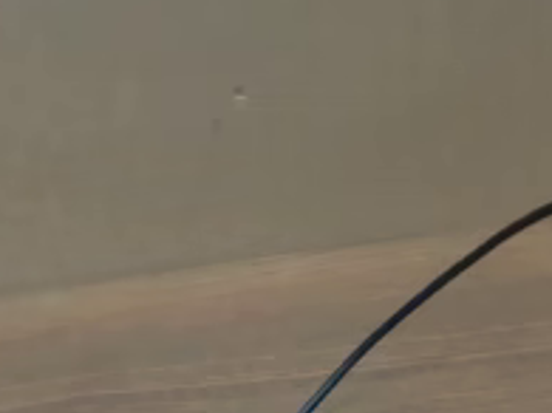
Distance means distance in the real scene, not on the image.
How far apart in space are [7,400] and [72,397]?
1.50 inches

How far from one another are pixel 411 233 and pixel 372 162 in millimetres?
59

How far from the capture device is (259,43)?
59.4 centimetres

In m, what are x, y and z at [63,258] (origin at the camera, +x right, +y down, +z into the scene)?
(-0.148, 0.037, 0.632)

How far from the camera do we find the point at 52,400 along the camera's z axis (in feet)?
1.615

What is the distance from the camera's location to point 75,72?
59.3 cm

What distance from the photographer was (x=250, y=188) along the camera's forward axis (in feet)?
2.046

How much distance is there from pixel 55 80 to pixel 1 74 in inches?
1.35

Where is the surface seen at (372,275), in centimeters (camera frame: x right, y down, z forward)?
(6.1, 4.5, 58.8)

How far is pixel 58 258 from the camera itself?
2.073 ft

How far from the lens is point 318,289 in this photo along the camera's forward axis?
580 millimetres

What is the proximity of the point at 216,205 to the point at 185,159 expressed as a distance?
0.124 ft

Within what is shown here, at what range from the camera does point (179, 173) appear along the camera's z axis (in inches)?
24.32

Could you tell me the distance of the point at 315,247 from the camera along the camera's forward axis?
0.640 metres

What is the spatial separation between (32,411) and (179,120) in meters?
0.217

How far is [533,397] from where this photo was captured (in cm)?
44.2

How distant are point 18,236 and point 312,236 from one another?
0.663 feet

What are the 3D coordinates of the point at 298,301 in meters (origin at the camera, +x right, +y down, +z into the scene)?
(0.013, 0.059, 0.567)
